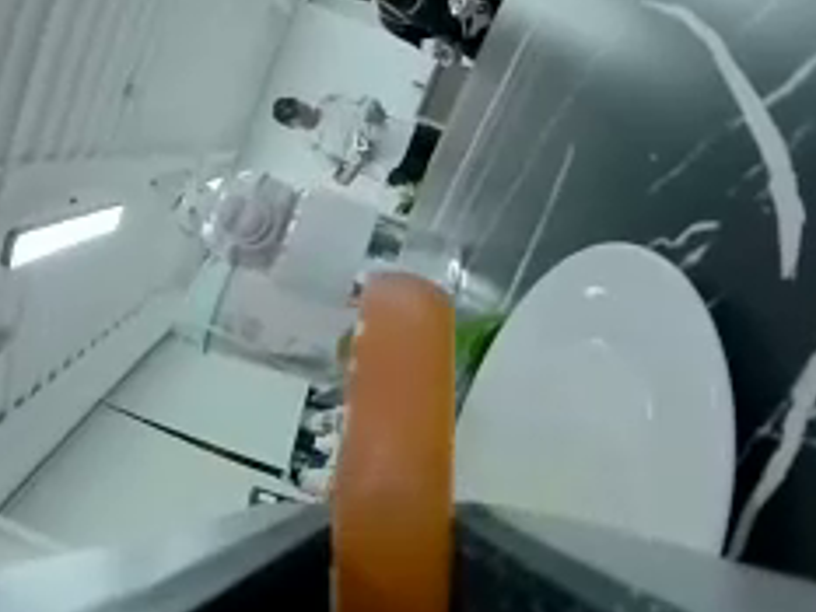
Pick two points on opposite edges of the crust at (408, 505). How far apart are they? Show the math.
Real size ≈ 2.3 cm
Opposite edges: (330, 505), (453, 505)
Size in the image = 453 − 330 = 123 px
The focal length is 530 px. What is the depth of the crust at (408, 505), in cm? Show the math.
Distance = focal length × real size / size in the image = 530 × 2.3 / 123 = 9.9 cm
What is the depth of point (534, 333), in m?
0.198
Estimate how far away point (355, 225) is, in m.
0.354
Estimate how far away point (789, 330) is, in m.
0.095
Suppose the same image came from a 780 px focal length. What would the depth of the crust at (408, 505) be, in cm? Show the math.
Distance = focal length × real size / size in the image = 780 × 2.3 / 123 = 14.6 cm
